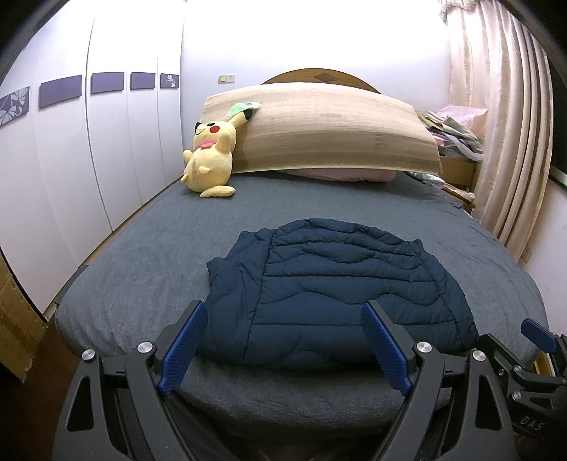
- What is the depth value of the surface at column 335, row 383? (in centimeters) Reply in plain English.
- The range from the camera to the surface at column 335, row 383 is 24.9 cm.
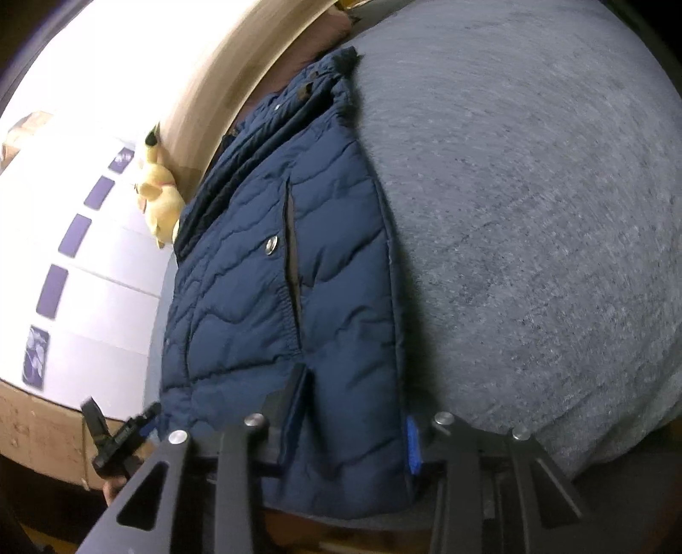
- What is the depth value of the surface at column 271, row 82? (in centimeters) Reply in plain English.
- The range from the camera to the surface at column 271, row 82 is 56.4 cm.
